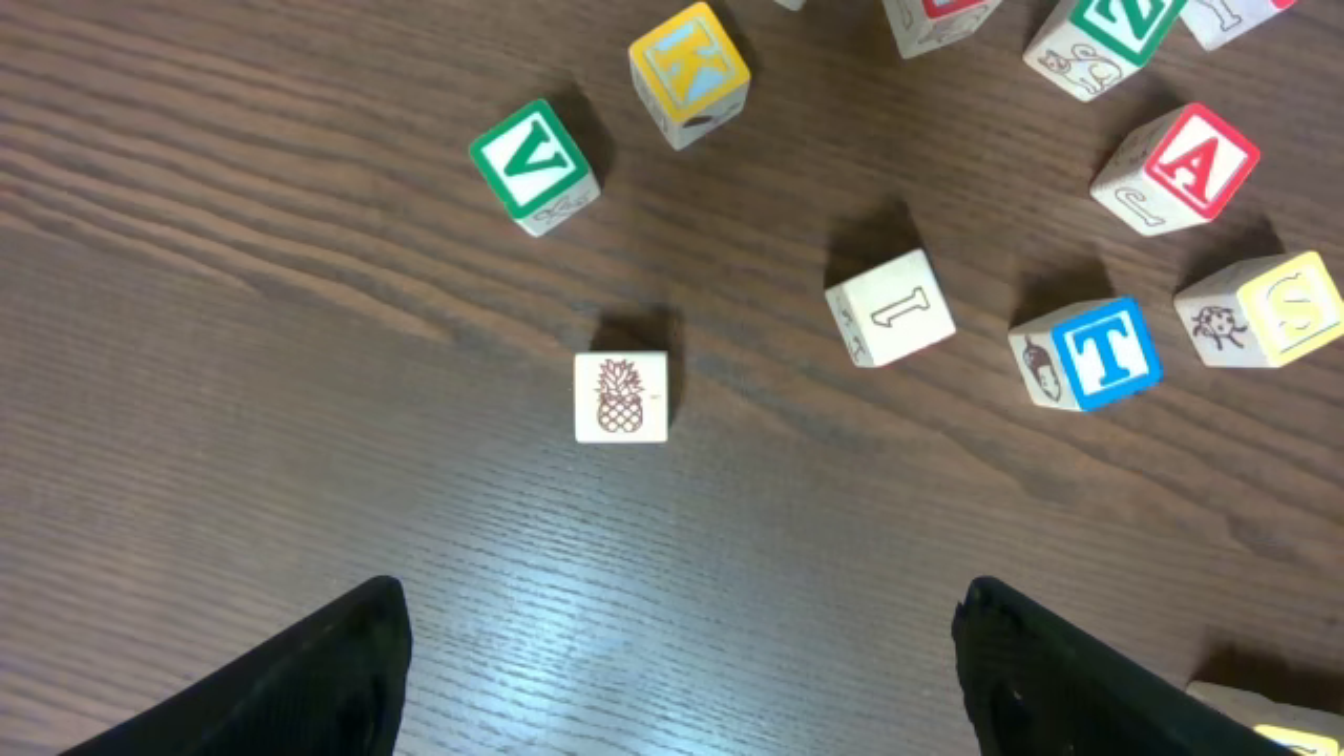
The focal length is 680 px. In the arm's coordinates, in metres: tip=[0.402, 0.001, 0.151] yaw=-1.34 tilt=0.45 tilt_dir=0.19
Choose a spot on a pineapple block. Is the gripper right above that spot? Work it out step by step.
Pineapple block: pixel (618, 376)
Where the gripper would land: (665, 468)
Offset right in the picture ≈ -0.016 m
Offset up in the picture ≈ 0.033 m
Picture right, in the arm's axes = (cos(yaw), sin(yaw)) = (cos(-1.34), sin(-1.34)) = (0.229, -0.973)
Picture up, in the arm's axes = (-sin(yaw), cos(yaw)) = (0.973, 0.229)
Move = offset right × picture right + offset up × picture up = -0.016 × (0.229, -0.973) + 0.033 × (0.973, 0.229) = (0.028, 0.023) m
New position = tip + move = (0.402, 0.001) + (0.028, 0.023) = (0.430, 0.024) m
Length of the move = √(0.028² + 0.023²) = 0.036 m
Lined up (within 0.02 m)? 0.036 ≥ 0.02, so no
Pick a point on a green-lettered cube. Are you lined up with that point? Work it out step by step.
Green-lettered cube: pixel (530, 160)
Where the gripper would land: (665, 468)
Offset right in the picture ≈ -0.045 m
Offset up in the picture ≈ 0.103 m
Picture right, in the arm's axes = (cos(yaw), sin(yaw)) = (cos(-1.34), sin(-1.34)) = (0.229, -0.973)
Picture up, in the arm's axes = (-sin(yaw), cos(yaw)) = (0.973, 0.229)
Move = offset right × picture right + offset up × picture up = -0.045 × (0.229, -0.973) + 0.103 × (0.973, 0.229) = (0.090, 0.067) m
New position = tip + move = (0.402, 0.001) + (0.090, 0.067) = (0.492, 0.068) m
Length of the move = √(0.090² + 0.067²) = 0.112 m
Lined up (within 0.02 m)? 0.112 ≥ 0.02, so no
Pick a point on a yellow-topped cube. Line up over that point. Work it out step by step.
Yellow-topped cube: pixel (687, 66)
Where the gripper would land: (665, 468)
Offset right in the picture ≈ 0.006 m
Offset up in the picture ≈ 0.134 m
Picture right, in the arm's axes = (cos(yaw), sin(yaw)) = (cos(-1.34), sin(-1.34)) = (0.229, -0.973)
Picture up, in the arm's axes = (-sin(yaw), cos(yaw)) = (0.973, 0.229)
Move = offset right × picture right + offset up × picture up = 0.006 × (0.229, -0.973) + 0.134 × (0.973, 0.229) = (0.132, 0.025) m
New position = tip + move = (0.402, 0.001) + (0.132, 0.025) = (0.534, 0.026) m
Length of the move = √(0.132² + 0.025²) = 0.134 m
Lined up before moving (within 0.02 m)? 0.134 ≥ 0.02, so no
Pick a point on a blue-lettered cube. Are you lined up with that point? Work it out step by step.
Blue-lettered cube: pixel (1084, 353)
Where the gripper would land: (665, 468)
Offset right in the picture ≈ 0.137 m
Offset up in the picture ≈ 0.044 m
Picture right, in the arm's axes = (cos(yaw), sin(yaw)) = (cos(-1.34), sin(-1.34)) = (0.229, -0.973)
Picture up, in the arm's axes = (-sin(yaw), cos(yaw)) = (0.973, 0.229)
Move = offset right × picture right + offset up × picture up = 0.137 × (0.229, -0.973) + 0.044 × (0.973, 0.229) = (0.074, -0.123) m
New position = tip + move = (0.402, 0.001) + (0.074, -0.123) = (0.476, -0.122) m
Length of the move = √(0.074² + (-0.123)²) = 0.144 m
Lined up (within 0.02 m)? 0.144 ≥ 0.02, so no
